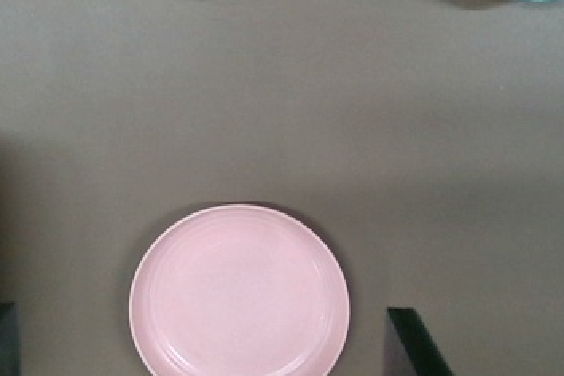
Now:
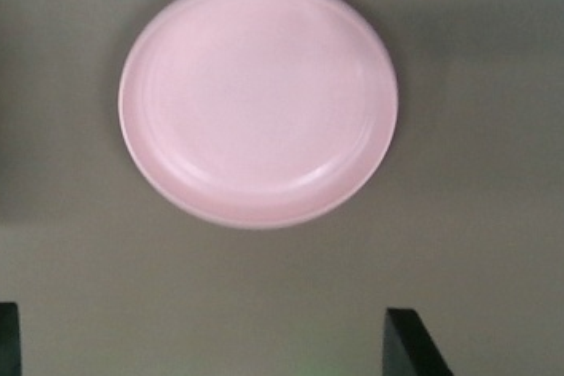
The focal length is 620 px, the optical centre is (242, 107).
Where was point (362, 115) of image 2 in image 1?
[324, 316]
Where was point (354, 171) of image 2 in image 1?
[319, 366]
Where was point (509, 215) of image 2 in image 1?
out of view
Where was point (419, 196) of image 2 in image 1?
out of view
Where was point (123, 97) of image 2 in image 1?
[133, 298]
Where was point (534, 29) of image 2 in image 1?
[452, 247]
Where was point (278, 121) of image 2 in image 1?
[256, 322]
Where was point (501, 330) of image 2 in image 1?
out of view
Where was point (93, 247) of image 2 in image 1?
out of view
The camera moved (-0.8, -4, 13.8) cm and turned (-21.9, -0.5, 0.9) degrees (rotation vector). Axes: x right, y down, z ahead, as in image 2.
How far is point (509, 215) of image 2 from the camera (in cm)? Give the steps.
Match in image 1: out of view, so can't triangulate
Depth by eye ≈ 50.4 cm
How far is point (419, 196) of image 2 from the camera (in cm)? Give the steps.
Match in image 1: out of view, so can't triangulate
Depth by eye ≈ 49.9 cm
